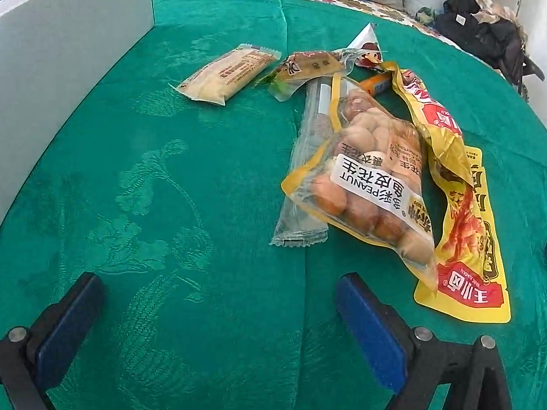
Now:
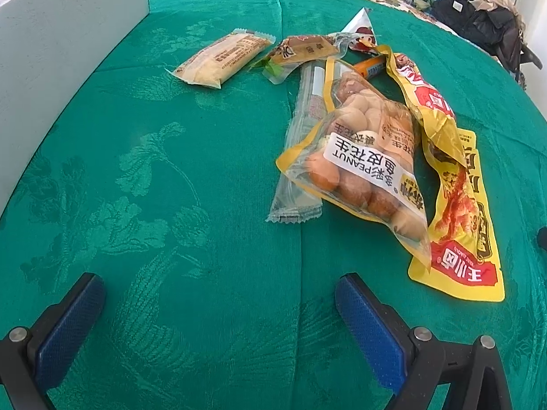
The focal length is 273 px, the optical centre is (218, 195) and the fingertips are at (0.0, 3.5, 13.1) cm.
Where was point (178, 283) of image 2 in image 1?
[178, 307]
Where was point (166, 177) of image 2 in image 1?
[167, 196]
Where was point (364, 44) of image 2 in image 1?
[370, 61]
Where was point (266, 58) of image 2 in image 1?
[271, 75]
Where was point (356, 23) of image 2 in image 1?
[362, 39]
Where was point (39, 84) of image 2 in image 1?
[41, 96]
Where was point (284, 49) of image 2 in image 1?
[290, 66]
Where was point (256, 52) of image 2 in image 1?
[261, 68]
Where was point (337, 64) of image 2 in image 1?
[343, 81]
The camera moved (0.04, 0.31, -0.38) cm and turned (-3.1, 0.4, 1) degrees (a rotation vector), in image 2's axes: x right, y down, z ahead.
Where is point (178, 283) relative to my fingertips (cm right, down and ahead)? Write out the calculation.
In image 1: (178, 307)
Lens distortion: small
Corrected for the turn = (178, 307) rotated by (3.1, -0.4, -1) degrees = (179, 291)
Parallax in y = 291 - 283 = 8 px, too small to triangulate
Estimated depth ≈ 11.0 cm
Right of the camera ≈ -1.7 cm
Down from the camera ≈ 3.7 cm
Offset = (right, down, depth) - fingertips = (-1.7, 3.7, 11.0) - (0.0, 3.5, 13.1) = (-1.7, 0.2, -2.1) cm
Between the fingers? yes
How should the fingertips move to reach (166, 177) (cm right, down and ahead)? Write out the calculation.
In image 1: (167, 196)
Lens distortion: small
Corrected for the turn = (167, 196) rotated by (3.1, -0.4, -1) degrees = (165, 182)
Parallax in y = 182 - 177 = 5 px, too small to triangulate
Estimated depth ≈ 14.0 cm
Right of the camera = (x - centre x) * depth / focal length = (166 - 218) * 14.0 / 273 = -2.7 cm
Down from the camera = (y - centre y) * depth / focal length = (177 - 195) * 14.0 / 273 = -0.9 cm
Offset = (right, down, depth) - fingertips = (-2.7, -0.9, 14.0) - (0.0, 3.5, 13.1) = (-2.7, -4.4, 0.9) cm
Between the fingers? no
